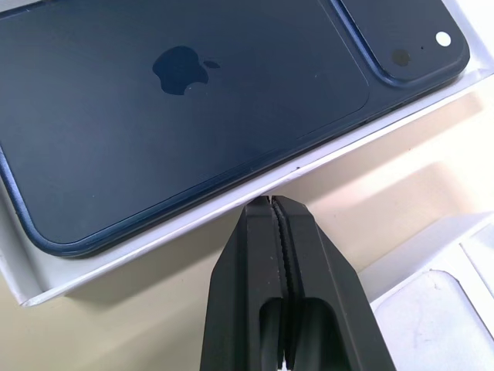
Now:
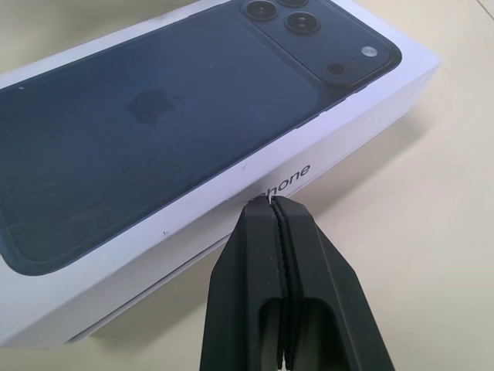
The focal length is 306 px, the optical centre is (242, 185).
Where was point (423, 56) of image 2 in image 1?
out of view
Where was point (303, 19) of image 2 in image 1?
out of view
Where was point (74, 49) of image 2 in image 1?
out of view
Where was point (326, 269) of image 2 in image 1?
on the gripper
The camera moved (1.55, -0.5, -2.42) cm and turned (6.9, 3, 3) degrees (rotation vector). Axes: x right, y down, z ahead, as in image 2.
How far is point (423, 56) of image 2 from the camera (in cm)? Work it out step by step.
Match in image 1: out of view, so can't triangulate
Estimated depth ≈ 11.9 cm
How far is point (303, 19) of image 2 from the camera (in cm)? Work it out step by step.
Match in image 1: out of view, so can't triangulate
Estimated depth ≈ 12.9 cm
